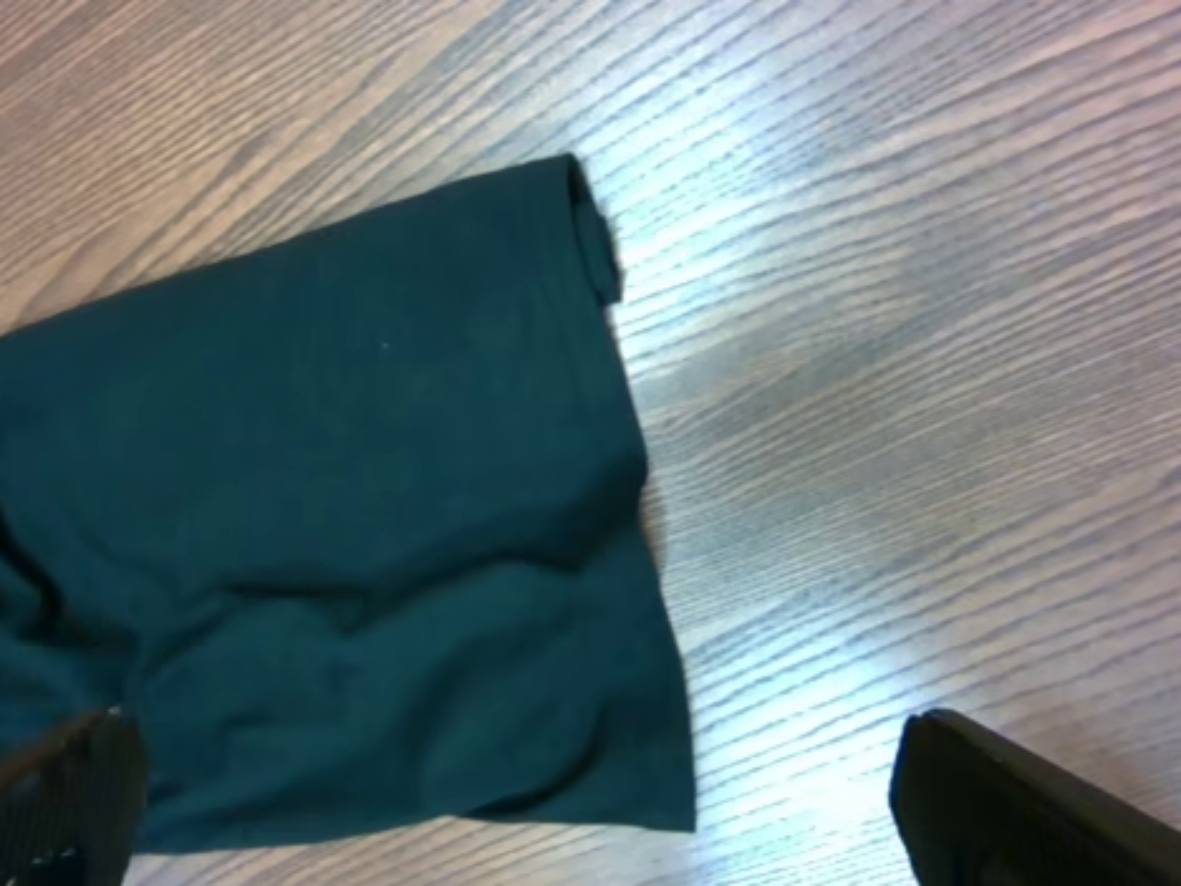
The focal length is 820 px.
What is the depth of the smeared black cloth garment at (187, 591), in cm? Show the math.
True size ≈ 29.3 cm
Endpoints: (138, 287), (229, 845)
Apparent size = √((229 − 138)² + (845 − 287)²) = 565 px
Depth = focal length × true size / apparent size = 820 × 29.3 / 565 = 42.5 cm
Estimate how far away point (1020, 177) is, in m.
0.306
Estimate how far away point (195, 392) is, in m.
0.396
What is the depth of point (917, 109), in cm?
31.0
